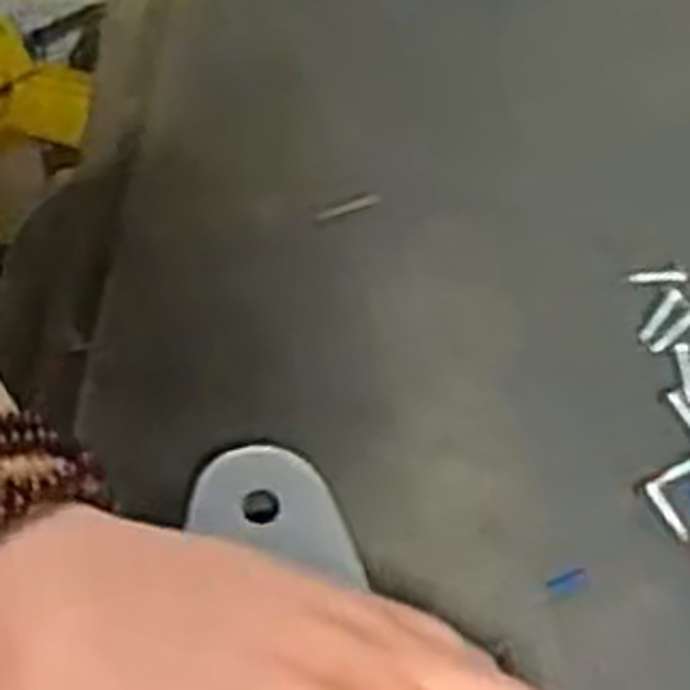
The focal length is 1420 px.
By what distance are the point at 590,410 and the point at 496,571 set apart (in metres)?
0.045

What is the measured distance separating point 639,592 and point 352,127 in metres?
0.132

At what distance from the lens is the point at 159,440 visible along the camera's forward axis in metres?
0.320

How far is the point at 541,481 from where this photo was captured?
0.321 meters

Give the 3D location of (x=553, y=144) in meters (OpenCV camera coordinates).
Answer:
(0.052, -0.050, 0.360)

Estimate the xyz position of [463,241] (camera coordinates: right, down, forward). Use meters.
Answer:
(0.029, -0.025, 0.349)

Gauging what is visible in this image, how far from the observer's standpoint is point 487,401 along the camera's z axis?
1.087ft

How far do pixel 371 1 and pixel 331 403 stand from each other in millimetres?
115

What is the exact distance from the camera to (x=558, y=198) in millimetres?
353

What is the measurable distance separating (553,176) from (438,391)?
65 mm

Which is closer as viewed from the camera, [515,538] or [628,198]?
[515,538]

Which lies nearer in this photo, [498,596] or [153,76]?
[498,596]

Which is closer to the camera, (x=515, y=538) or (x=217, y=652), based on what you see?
(x=217, y=652)

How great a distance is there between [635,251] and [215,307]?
10.2 cm

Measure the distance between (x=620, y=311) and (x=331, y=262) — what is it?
69 mm

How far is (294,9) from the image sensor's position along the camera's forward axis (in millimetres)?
367

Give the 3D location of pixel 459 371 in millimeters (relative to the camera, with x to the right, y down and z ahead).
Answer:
(27, 6, 335)

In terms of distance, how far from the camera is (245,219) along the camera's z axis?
0.343m

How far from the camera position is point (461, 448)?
1.064ft

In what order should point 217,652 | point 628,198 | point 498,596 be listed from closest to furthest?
point 217,652 → point 498,596 → point 628,198

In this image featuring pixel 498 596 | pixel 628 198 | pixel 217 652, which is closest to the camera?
pixel 217 652

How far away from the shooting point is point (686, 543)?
31.4 cm

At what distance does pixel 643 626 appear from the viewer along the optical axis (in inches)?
12.11
